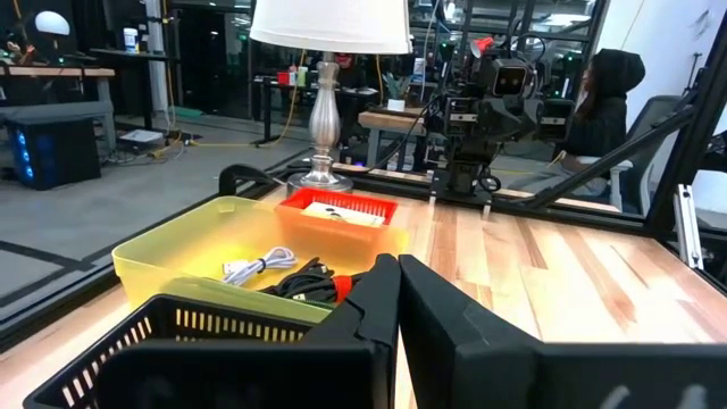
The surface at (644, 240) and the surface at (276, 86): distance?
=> 405.6 cm
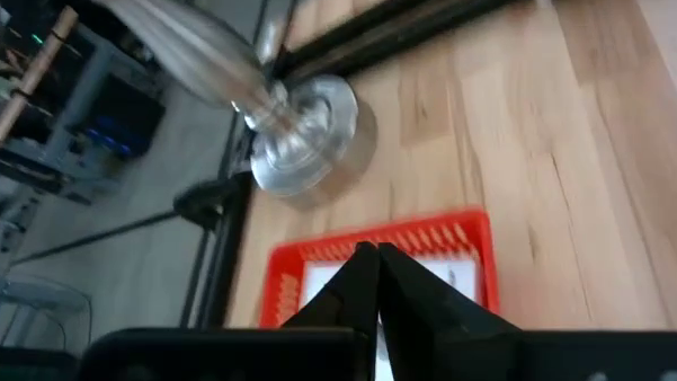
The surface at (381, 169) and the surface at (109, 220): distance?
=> 329.0 cm
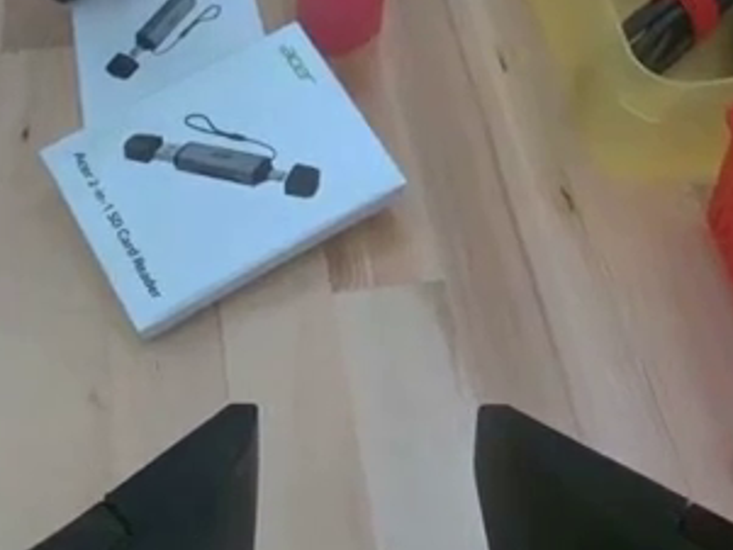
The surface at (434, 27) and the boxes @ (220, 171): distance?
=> 13.8 cm
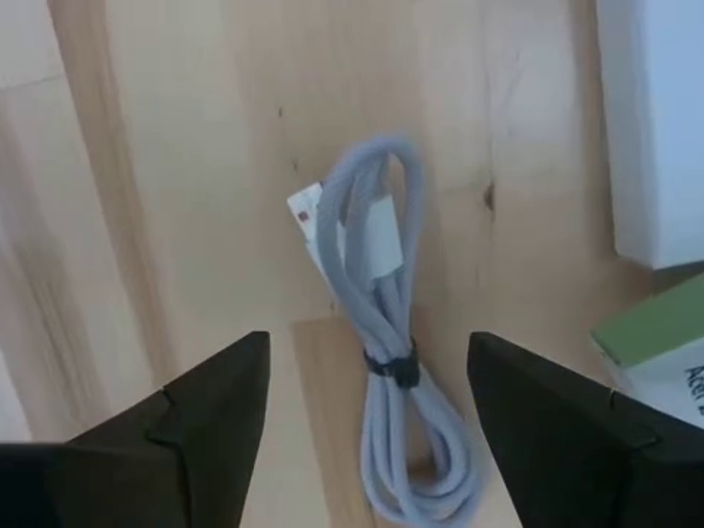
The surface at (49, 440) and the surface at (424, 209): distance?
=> 13.3 cm
